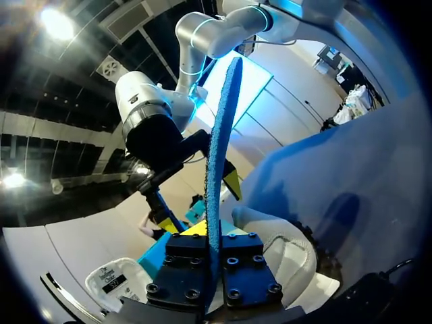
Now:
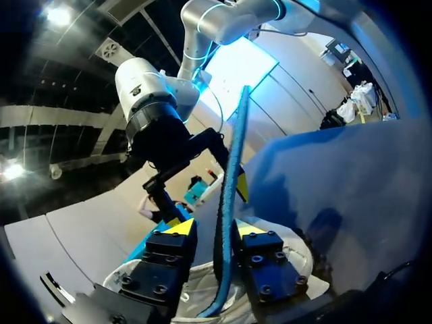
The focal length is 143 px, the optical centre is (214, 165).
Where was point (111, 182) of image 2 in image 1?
[112, 201]
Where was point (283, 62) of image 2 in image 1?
[277, 75]
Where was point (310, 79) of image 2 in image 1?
[305, 90]
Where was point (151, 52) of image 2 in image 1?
[150, 72]
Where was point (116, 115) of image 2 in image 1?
[117, 135]
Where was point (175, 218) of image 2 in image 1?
[167, 218]
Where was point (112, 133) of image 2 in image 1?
[113, 153]
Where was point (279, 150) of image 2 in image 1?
[278, 159]
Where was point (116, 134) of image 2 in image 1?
[117, 154]
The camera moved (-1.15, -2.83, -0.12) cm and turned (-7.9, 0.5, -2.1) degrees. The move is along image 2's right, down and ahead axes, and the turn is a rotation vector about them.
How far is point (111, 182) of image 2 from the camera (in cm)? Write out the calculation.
In image 1: (112, 201)
Lens distortion: too large to triangulate
Estimated depth ≈ 468.9 cm
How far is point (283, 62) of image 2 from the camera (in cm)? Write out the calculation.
In image 1: (277, 75)
Lens distortion: too large to triangulate
Estimated depth ≈ 166.8 cm
